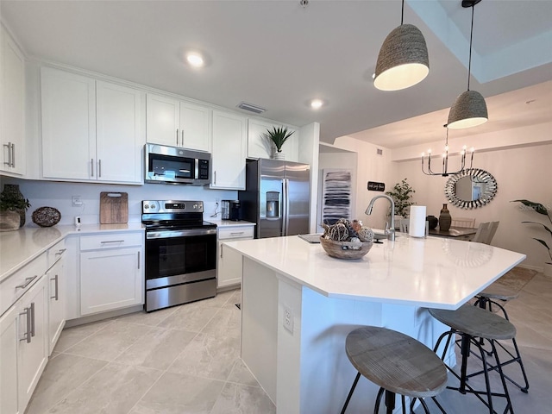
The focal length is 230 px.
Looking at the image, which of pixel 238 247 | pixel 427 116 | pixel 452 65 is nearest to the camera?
pixel 238 247

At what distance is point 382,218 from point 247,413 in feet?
19.4

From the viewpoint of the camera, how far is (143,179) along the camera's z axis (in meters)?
2.64

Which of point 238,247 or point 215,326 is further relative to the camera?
point 215,326

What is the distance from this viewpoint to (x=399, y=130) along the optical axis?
185 inches

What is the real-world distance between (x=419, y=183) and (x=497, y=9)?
5100mm

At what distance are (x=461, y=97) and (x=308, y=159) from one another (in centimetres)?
212

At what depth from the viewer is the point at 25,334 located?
4.05 ft

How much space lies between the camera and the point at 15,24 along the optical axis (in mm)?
1670

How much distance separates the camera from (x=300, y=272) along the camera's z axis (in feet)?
3.39

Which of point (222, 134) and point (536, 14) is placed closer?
point (536, 14)

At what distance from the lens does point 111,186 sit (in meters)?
2.71

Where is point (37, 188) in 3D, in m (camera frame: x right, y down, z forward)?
(-2.47, -0.19, 2.37)

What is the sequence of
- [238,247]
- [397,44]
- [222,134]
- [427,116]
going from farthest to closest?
[427,116] > [222,134] > [238,247] > [397,44]

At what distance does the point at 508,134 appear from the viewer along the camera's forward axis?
437cm

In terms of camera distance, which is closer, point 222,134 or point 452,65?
point 452,65

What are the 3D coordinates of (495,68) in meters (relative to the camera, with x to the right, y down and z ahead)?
(2.02, -1.27, 2.10)

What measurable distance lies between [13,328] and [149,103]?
2.33 metres

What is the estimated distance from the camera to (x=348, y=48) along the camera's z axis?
181 centimetres

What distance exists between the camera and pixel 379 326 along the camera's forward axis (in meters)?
1.23

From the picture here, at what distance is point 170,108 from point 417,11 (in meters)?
2.52

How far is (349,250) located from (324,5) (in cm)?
151

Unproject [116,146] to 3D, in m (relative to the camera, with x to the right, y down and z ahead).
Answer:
(-1.72, -0.66, 2.46)
